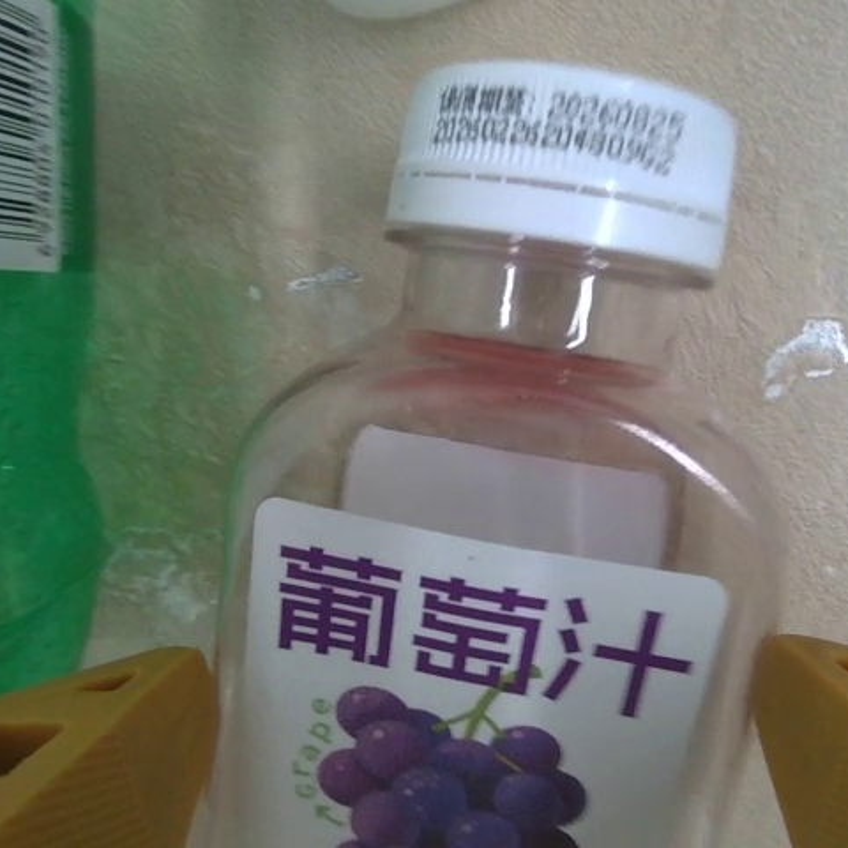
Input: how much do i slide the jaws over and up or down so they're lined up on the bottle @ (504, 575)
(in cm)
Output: Shift it 0.3 centimetres to the right and 2.3 centimetres up.
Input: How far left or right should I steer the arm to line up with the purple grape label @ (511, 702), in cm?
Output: Estimate: 0.4 centimetres to the right.
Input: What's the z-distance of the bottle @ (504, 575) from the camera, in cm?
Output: Maybe 7.7 centimetres.
